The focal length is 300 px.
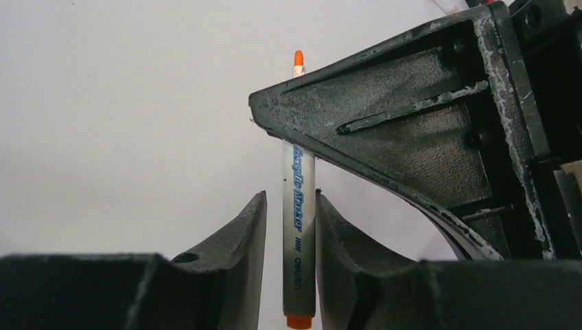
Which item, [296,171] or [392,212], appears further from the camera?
[392,212]

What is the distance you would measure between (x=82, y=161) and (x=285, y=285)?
0.738 ft

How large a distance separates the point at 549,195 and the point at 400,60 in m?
0.061

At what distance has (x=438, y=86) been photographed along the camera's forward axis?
0.102 metres

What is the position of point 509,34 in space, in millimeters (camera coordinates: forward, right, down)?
(85, 63, -38)

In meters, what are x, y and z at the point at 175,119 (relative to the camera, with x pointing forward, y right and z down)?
(0.276, -0.110, -0.043)

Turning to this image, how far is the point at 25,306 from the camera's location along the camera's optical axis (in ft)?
0.101

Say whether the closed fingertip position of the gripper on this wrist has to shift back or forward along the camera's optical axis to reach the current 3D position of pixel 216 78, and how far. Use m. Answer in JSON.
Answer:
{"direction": "forward", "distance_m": 0.133}

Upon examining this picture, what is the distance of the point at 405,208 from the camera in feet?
1.710

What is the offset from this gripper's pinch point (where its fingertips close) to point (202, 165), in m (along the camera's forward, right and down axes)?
(0.156, -0.092, -0.017)

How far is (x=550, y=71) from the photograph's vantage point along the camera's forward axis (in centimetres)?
8.1

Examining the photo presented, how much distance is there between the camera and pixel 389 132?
0.107 meters

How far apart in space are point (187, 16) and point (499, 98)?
249 millimetres

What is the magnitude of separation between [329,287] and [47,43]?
0.260m

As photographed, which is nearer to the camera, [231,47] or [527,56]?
[527,56]

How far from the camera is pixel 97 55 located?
0.230 metres

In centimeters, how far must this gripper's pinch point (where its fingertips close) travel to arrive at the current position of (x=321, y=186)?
25.4

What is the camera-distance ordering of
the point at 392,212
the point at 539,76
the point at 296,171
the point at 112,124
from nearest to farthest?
1. the point at 539,76
2. the point at 296,171
3. the point at 112,124
4. the point at 392,212

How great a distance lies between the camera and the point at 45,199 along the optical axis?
0.803 feet

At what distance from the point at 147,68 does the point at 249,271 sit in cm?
23.2

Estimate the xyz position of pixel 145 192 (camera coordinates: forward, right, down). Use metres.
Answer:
(0.285, -0.143, 0.027)

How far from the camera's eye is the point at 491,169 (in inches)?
3.79

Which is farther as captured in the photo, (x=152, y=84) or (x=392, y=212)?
(x=392, y=212)

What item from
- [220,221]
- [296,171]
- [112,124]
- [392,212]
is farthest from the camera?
[392,212]

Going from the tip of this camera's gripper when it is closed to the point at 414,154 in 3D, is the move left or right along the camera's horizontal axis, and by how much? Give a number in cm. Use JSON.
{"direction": "right", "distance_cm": 4.5}

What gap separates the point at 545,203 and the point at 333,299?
6.5cm

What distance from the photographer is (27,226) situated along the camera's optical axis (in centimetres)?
24.5
